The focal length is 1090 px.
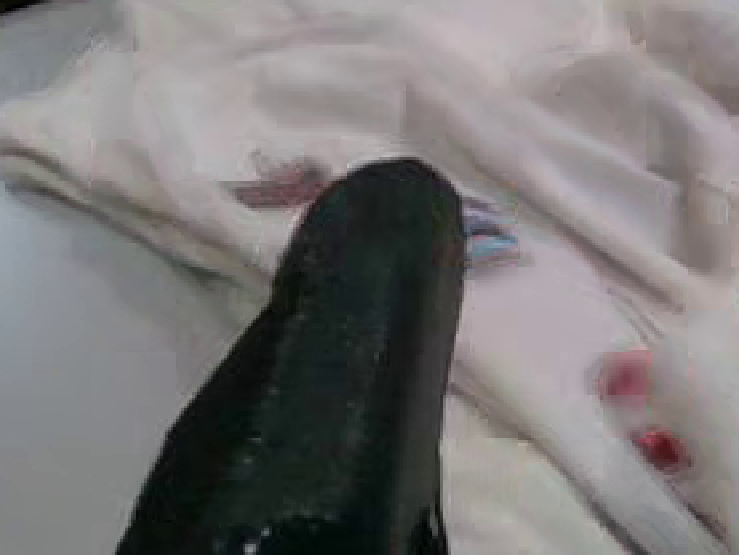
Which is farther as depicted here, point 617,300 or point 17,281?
point 17,281

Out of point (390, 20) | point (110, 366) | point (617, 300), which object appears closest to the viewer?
point (617, 300)

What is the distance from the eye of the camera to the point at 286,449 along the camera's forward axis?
0.218ft

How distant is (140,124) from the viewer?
429mm

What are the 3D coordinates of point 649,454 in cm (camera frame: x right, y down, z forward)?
(5.2, 3.3, 20.0)

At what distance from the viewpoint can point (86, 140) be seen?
1.405ft

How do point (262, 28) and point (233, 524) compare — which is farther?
point (262, 28)

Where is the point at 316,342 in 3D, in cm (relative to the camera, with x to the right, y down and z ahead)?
(-0.3, 0.4, 7.3)

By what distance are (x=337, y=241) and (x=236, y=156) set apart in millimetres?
317

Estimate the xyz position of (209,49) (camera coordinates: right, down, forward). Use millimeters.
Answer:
(-72, -104, 495)

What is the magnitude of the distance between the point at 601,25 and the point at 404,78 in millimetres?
102

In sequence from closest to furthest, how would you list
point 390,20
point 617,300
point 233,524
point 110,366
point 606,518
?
point 233,524 < point 606,518 < point 617,300 < point 110,366 < point 390,20

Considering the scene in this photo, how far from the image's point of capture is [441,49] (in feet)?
1.437

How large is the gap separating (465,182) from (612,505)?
0.138m

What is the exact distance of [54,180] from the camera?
42.3 centimetres

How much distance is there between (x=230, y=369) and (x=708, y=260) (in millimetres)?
182

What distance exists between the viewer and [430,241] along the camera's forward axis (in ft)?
0.287

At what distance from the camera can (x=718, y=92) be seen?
0.272m

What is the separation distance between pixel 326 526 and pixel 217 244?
286mm

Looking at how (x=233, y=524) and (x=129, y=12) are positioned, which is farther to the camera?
(x=129, y=12)

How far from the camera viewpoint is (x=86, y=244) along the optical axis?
15.97 inches

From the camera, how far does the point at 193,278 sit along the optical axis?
14.65 inches

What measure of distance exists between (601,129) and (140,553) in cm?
24.9
